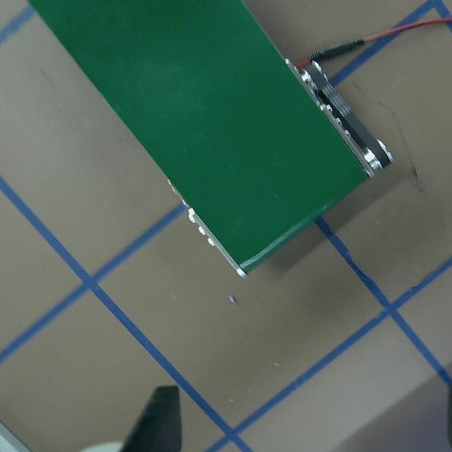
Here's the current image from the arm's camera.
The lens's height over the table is 48 centimeters.
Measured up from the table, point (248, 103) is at 7 centimeters.
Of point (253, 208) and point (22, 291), point (253, 208) is higher.
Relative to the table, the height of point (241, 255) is 7 centimeters.
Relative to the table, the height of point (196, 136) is 7 centimeters.
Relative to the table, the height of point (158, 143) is 7 centimeters.
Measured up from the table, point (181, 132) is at 7 centimeters.
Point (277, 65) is 7 centimeters above the table.
